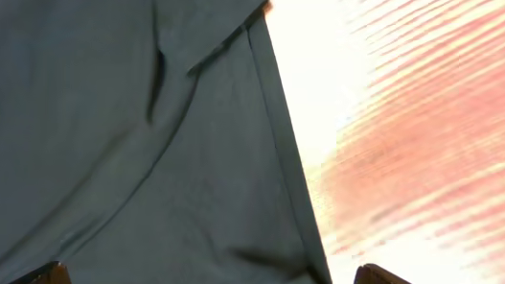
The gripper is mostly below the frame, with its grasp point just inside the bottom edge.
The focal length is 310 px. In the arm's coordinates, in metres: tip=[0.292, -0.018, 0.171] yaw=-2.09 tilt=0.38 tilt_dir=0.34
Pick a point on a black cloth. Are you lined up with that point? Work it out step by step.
Black cloth: at (103, 155)
Spot straight below the gripper: (274, 170)
Gap right in the image ≈ -0.170 m
Gap up in the image ≈ 0.004 m
Image right, in the arm's axes = (cos(yaw), sin(yaw)) = (cos(-2.09), sin(-2.09)) = (-0.496, -0.868)
Image up, in the arm's axes = (-sin(yaw), cos(yaw)) = (0.868, -0.496)
Move = gap right * image right + gap up * image up = -0.170 * (-0.496, -0.868) + 0.004 * (0.868, -0.496) = (0.088, 0.146) m
New position = tip + move = (0.292, -0.018) + (0.088, 0.146) = (0.380, 0.128) m
Length of the move = sqrt(0.088^2 + 0.146^2) = 0.170 m
Lined up (within 0.02 m)? 0.170 >= 0.02, so no
